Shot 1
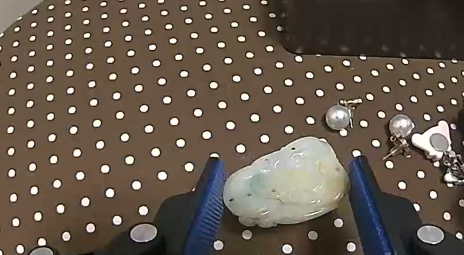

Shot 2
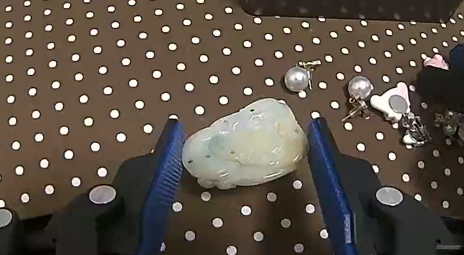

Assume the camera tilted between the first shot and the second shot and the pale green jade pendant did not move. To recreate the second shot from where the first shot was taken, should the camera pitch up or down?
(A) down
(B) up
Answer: A
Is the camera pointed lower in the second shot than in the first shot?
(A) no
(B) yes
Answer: B
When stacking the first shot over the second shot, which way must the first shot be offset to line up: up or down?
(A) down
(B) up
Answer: B
